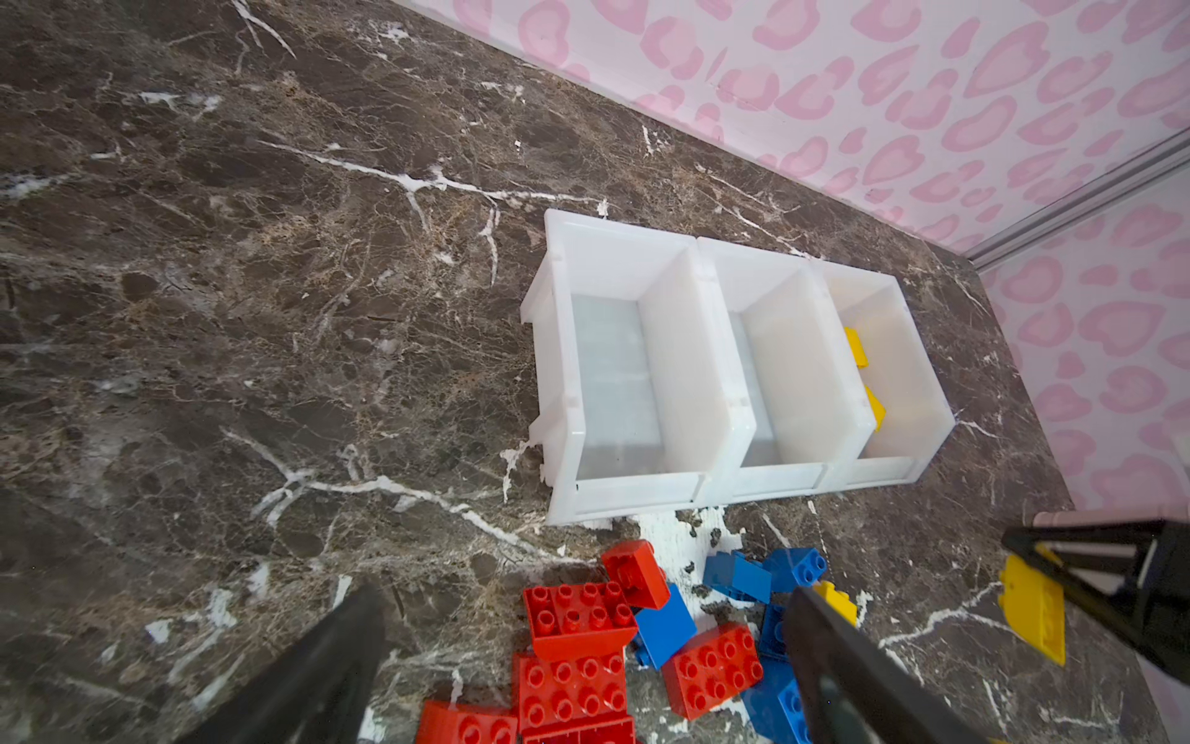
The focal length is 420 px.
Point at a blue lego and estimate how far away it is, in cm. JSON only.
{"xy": [667, 626], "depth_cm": 26.7}
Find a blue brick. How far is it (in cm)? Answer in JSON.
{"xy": [795, 566], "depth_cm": 29.6}
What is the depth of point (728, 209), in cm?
48.4
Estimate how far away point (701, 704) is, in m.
0.25
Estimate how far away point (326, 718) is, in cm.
7.8
